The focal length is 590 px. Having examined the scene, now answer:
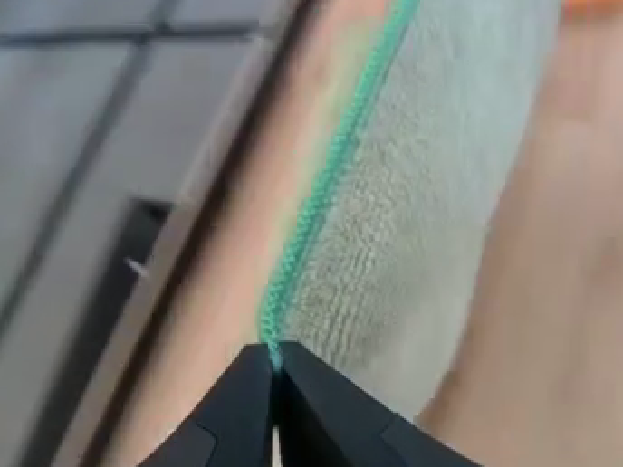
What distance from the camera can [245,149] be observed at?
51.4cm

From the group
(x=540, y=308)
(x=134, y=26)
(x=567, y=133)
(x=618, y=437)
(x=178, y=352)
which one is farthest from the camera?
(x=134, y=26)

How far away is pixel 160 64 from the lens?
199.9 cm

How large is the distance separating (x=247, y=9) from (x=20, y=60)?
3.845 feet

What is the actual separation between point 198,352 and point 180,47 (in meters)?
1.745

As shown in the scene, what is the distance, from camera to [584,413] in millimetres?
334

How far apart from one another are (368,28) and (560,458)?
14.53 inches

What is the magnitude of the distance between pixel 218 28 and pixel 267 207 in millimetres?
1635

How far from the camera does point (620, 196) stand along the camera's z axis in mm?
382

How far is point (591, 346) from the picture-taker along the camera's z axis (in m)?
0.349

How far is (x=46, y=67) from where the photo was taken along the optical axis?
91.22 inches

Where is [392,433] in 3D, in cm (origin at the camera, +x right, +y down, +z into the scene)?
(0.9, 2.4, 7.1)

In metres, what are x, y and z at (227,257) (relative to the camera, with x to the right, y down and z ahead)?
(-0.070, 0.020, 0.474)

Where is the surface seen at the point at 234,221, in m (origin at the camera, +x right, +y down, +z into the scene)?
(-0.066, -0.010, 0.489)

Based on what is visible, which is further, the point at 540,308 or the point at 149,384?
the point at 149,384

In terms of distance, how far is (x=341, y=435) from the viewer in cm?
7.0

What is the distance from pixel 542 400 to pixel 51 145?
2.089 m

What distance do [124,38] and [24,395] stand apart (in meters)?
1.349

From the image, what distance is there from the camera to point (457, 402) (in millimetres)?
359

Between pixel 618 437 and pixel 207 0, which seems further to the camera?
pixel 207 0

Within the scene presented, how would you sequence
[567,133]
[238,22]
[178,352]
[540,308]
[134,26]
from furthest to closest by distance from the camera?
[134,26] > [238,22] > [178,352] > [567,133] > [540,308]

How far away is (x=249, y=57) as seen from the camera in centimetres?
182.3

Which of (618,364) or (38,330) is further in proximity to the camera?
(38,330)
